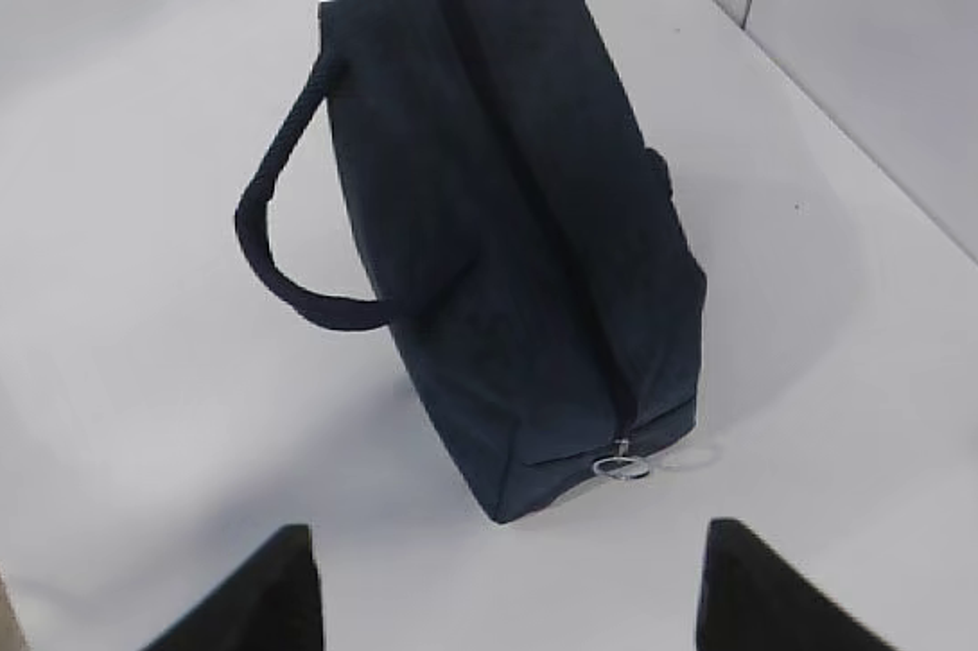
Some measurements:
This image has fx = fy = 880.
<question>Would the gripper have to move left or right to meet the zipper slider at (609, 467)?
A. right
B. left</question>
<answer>A</answer>
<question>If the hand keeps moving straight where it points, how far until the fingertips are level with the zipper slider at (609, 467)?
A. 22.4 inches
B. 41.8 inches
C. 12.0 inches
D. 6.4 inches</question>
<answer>C</answer>
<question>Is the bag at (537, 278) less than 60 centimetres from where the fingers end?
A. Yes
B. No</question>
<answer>A</answer>
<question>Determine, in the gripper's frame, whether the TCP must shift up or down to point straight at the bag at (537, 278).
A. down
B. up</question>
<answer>A</answer>
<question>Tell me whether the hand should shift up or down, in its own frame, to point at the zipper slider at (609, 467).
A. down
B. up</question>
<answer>A</answer>
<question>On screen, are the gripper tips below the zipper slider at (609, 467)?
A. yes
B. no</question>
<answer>A</answer>
